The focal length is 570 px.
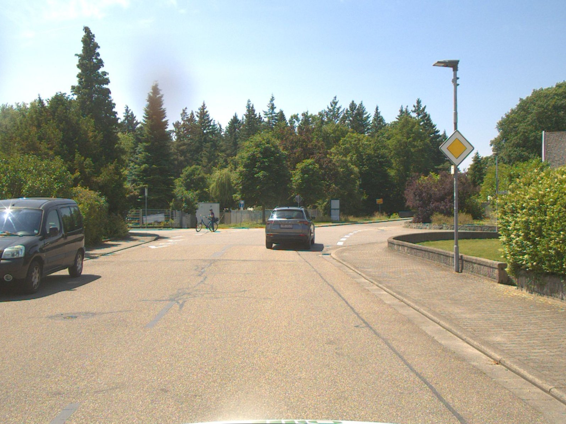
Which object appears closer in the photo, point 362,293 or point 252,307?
point 252,307

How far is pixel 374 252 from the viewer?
1974cm

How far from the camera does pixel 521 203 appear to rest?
10048 mm

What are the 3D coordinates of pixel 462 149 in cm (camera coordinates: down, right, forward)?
(-138, 418, 1339)

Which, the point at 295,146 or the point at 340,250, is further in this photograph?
the point at 295,146

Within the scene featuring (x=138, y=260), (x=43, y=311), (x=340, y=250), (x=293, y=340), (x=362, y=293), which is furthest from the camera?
(x=340, y=250)

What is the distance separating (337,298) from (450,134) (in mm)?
5784

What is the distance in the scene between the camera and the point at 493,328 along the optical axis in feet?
24.4

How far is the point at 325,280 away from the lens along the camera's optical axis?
1260 centimetres

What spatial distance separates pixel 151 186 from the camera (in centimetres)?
5534

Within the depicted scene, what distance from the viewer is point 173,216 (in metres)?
54.1

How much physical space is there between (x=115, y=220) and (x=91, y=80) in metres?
9.98

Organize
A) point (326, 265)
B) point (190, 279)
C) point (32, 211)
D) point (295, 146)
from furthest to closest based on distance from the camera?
point (295, 146) → point (326, 265) → point (190, 279) → point (32, 211)

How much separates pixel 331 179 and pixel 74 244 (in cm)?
5775

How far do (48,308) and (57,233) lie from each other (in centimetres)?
272

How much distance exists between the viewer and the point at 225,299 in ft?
32.2

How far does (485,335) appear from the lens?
7017mm

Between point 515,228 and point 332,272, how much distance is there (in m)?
5.01

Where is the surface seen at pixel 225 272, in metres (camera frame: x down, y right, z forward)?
(1.41, -1.38, 13.76)

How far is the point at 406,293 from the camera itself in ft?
34.3

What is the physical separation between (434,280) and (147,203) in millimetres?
46823

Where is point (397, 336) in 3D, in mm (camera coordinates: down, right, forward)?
(1475, 1417, 7128)

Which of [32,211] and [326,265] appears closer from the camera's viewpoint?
[32,211]
